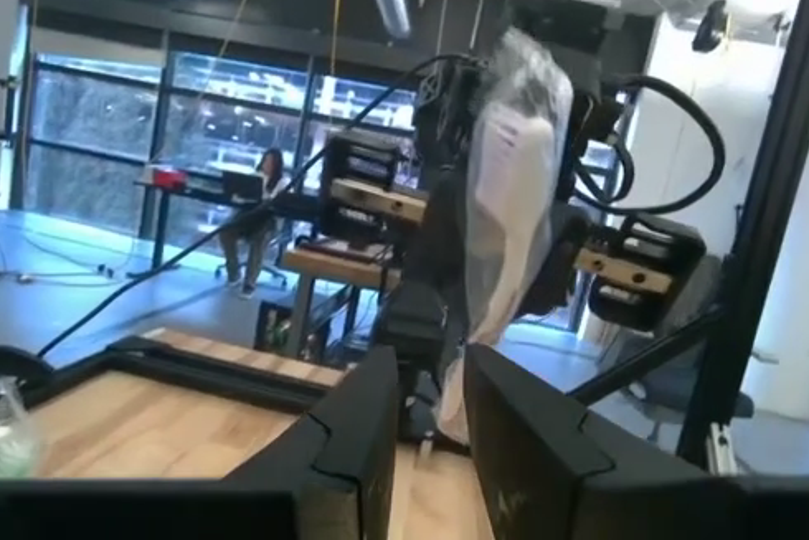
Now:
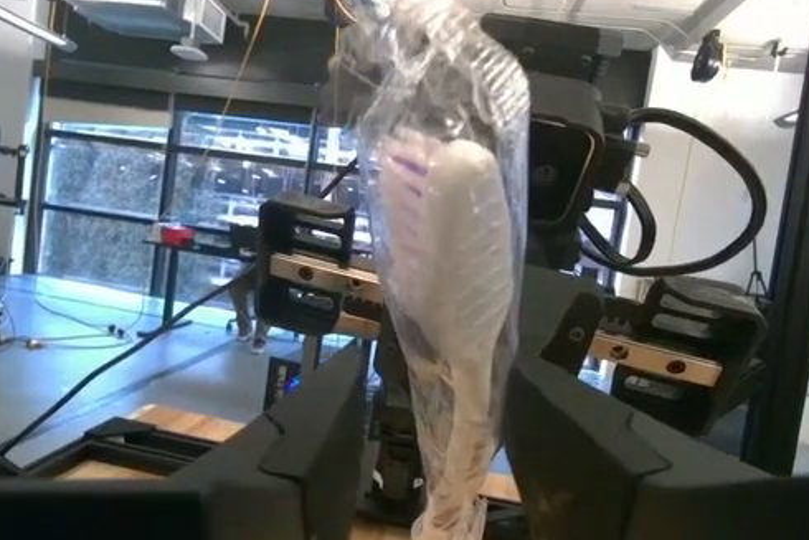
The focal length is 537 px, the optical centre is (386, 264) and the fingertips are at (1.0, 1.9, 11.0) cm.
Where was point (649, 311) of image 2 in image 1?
[622, 235]
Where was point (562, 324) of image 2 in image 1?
[558, 238]
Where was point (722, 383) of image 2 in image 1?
[672, 291]
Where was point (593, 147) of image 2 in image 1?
[591, 108]
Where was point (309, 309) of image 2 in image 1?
[357, 225]
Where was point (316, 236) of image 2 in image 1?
[368, 167]
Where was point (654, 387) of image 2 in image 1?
[621, 295]
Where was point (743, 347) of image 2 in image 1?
[691, 265]
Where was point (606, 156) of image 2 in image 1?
[601, 115]
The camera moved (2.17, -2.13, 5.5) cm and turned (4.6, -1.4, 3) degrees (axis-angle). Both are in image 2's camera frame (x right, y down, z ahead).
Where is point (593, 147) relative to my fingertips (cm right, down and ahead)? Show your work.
In image 1: (591, 108)
Lens distortion: small
Without the rotation = (591, 108) rotated by (-4.6, 1.4, -3) degrees = (594, 142)
Disparity in y = 142 − 147 = -5 px, too small to triangulate
Depth by eye ≈ 18.3 cm
Right of the camera = (x − centre x) × depth / focal length = (593 − 386) × 18.3 / 537 = 7.1 cm
Down from the camera = (y − centre y) × depth / focal length = (147 − 264) × 18.3 / 537 = -4.0 cm
Offset = (right, down, depth) − fingertips = (7.1, -4.0, 18.3) − (1.0, 1.9, 11.0) = (6.1, -5.9, 7.3) cm
Would the fingertips close on that exact spot? no
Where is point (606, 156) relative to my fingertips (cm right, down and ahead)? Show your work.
In image 1: (601, 115)
Lens distortion: small
Without the rotation = (601, 115) rotated by (-4.6, 1.4, -3) degrees = (605, 148)
Disparity in y = 148 − 156 = -8 px, too small to triangulate
Depth by eye ≈ 18.9 cm
Right of the camera = (x − centre x) × depth / focal length = (606 − 386) × 18.9 / 537 = 7.7 cm
Down from the camera = (y − centre y) × depth / focal length = (156 − 264) × 18.9 / 537 = -3.8 cm
Offset = (right, down, depth) − fingertips = (7.7, -3.8, 18.9) − (1.0, 1.9, 11.0) = (6.7, -5.7, 7.9) cm
Would the fingertips close on that exact spot? no
